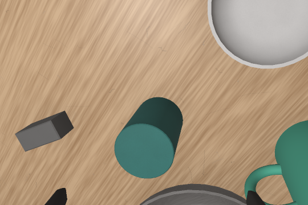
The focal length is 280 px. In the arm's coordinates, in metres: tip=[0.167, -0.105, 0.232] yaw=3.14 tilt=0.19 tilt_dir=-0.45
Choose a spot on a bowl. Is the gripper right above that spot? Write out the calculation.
Bowl: pixel (271, 29)
Where the gripper would land: (190, 82)
Error right in the picture ≈ 0.070 m
Error up in the picture ≈ 0.053 m
Picture right, in the arm's axes = (cos(yaw), sin(yaw)) = (cos(3.14), sin(3.14)) = (-1.000, 0.002)
Picture up, in the arm's axes = (-sin(yaw), cos(yaw)) = (-0.002, -1.000)
Move = error right × picture right + error up × picture up = 0.070 × (-1.000, 0.002) + 0.053 × (-0.002, -1.000) = (-0.070, -0.053) m
New position = tip + move = (0.167, -0.105) + (-0.070, -0.053) = (0.097, -0.158) m
Length of the move = √((-0.070)² + (-0.053)²) = 0.088 m
Lined up (within 0.02 m)? 0.088 ≥ 0.02, so no
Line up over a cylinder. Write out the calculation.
Cylinder: pixel (150, 139)
Where the gripper would land: (190, 82)
Error right in the picture ≈ -0.025 m
Error up in the picture ≈ -0.031 m
Picture right, in the arm's axes = (cos(yaw), sin(yaw)) = (cos(3.14), sin(3.14)) = (-1.000, 0.002)
Picture up, in the arm's axes = (-sin(yaw), cos(yaw)) = (-0.002, -1.000)
Move = error right × picture right + error up × picture up = -0.025 × (-1.000, 0.002) + (-0.031) × (-0.002, -1.000) = (0.025, 0.031) m
New position = tip + move = (0.167, -0.105) + (0.025, 0.031) = (0.192, -0.074) m
Length of the move = √(0.025² + 0.031²) = 0.040 m
Lined up to begin with (within 0.02 m)? 0.040 ≥ 0.02, so no
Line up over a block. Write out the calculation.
Block: pixel (44, 131)
Where the gripper would land: (190, 82)
Error right in the picture ≈ -0.144 m
Error up in the picture ≈ -0.053 m
Picture right, in the arm's axes = (cos(yaw), sin(yaw)) = (cos(3.14), sin(3.14)) = (-1.000, 0.002)
Picture up, in the arm's axes = (-sin(yaw), cos(yaw)) = (-0.002, -1.000)
Move = error right × picture right + error up × picture up = -0.144 × (-1.000, 0.002) + (-0.053) × (-0.002, -1.000) = (0.144, 0.053) m
New position = tip + move = (0.167, -0.105) + (0.144, 0.053) = (0.311, -0.052) m
Length of the move = √(0.144² + 0.053²) = 0.153 m
Lined up to begin with (within 0.02 m)? 0.153 ≥ 0.02, so no
